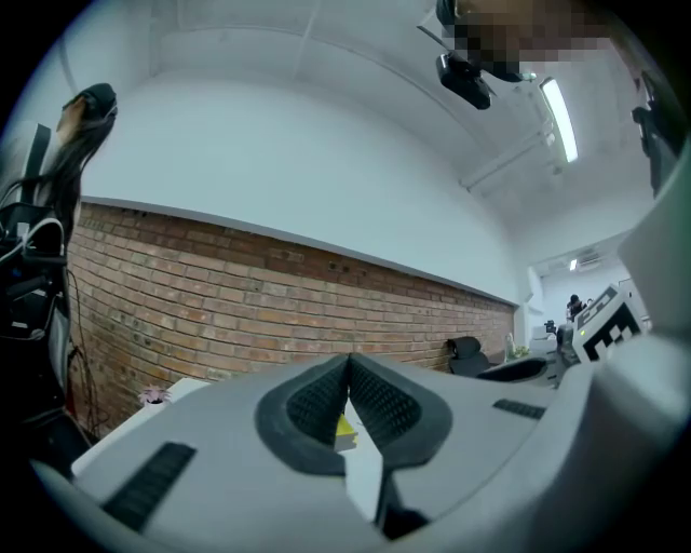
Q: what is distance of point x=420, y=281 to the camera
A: 1068 mm
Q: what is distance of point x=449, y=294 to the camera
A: 1191 mm
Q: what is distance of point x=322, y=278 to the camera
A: 791 mm
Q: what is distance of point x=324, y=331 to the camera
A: 737 mm
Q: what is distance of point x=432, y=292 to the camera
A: 1101 mm
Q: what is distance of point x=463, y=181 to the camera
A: 1557 mm
